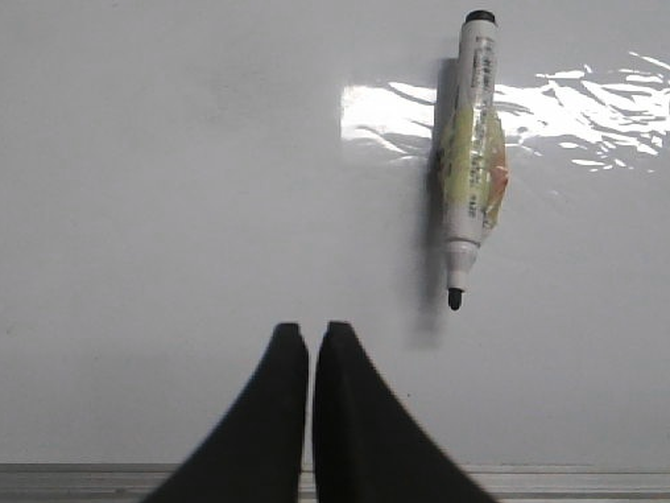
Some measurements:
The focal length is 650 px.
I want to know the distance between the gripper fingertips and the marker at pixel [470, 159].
Approx. 6.2 inches
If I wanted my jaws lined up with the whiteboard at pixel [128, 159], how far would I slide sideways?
Left 3.0 inches
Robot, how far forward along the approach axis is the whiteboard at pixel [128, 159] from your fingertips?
Approx. 6.5 inches
